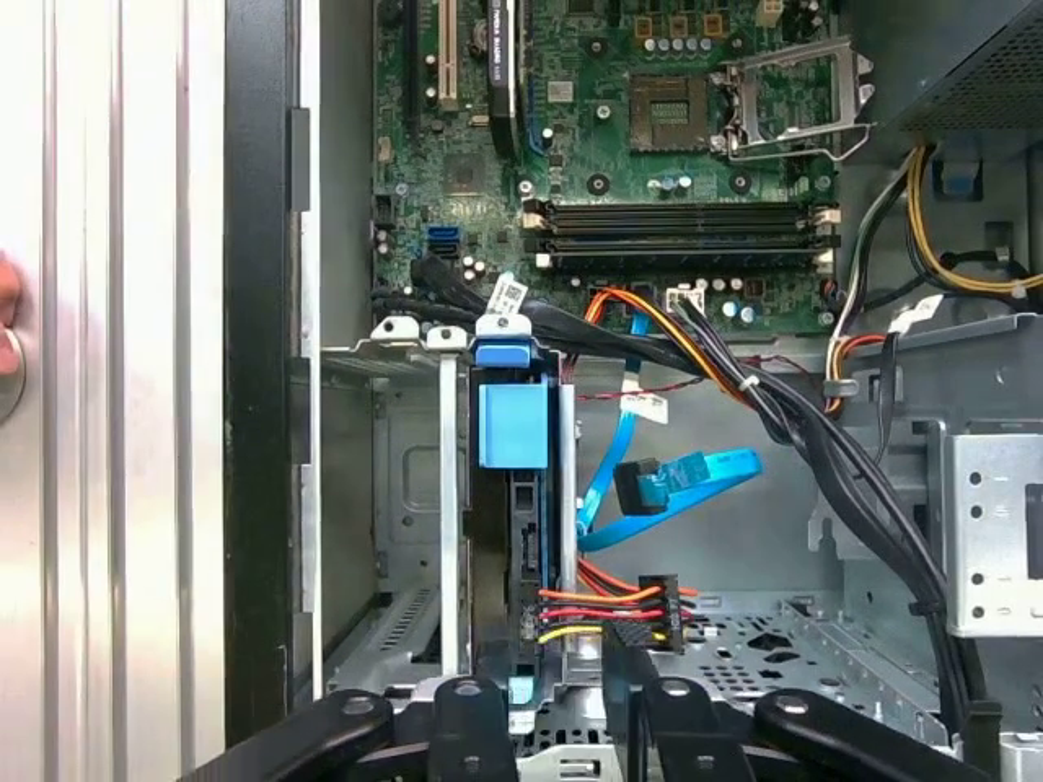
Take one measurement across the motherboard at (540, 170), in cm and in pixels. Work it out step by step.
Real size: about 24.3 cm
Endpoints: (375, 170), (835, 170)
Size in pixels = 835 - 375 = 460 px
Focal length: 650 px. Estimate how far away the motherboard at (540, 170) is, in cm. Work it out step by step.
Distance = focal length * real size / size in pixels = 650 * 24.3 / 460 = 34.3 cm
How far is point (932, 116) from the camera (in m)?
0.29
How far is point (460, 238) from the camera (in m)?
0.34
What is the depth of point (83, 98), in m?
0.37
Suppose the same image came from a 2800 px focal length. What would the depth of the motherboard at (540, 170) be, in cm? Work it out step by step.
Distance = focal length * real size / size in pixels = 2800 * 24.3 / 460 = 147.9 cm
